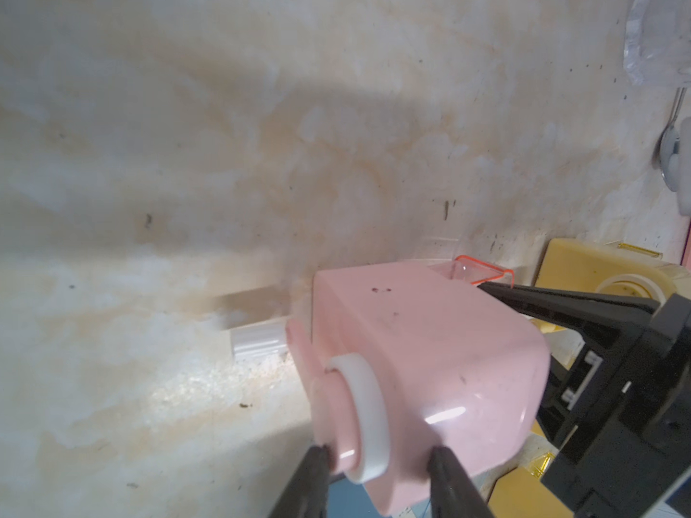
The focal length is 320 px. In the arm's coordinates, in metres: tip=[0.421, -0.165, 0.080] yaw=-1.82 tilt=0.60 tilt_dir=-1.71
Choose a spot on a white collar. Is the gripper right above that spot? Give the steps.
White collar: pixel (361, 418)
Spot straight below the gripper: (365, 449)
Gap right in the picture ≈ -0.003 m
Gap up in the picture ≈ 0.016 m
Picture right, in the arm's axes = (cos(yaw), sin(yaw)) = (cos(-1.82), sin(-1.82)) = (-0.247, -0.969)
Picture up, in the arm's axes = (-sin(yaw), cos(yaw)) = (0.969, -0.247)
Move = gap right × picture right + gap up × picture up = -0.003 × (-0.247, -0.969) + 0.016 × (0.969, -0.247) = (0.016, -0.001) m
Goal = tip + move = (0.421, -0.165) + (0.016, -0.001) = (0.437, -0.166) m
Length of the move = √(0.016² + (-0.001)²) = 0.016 m
Lined up (within 0.02 m)? 0.016 < 0.02, so yes
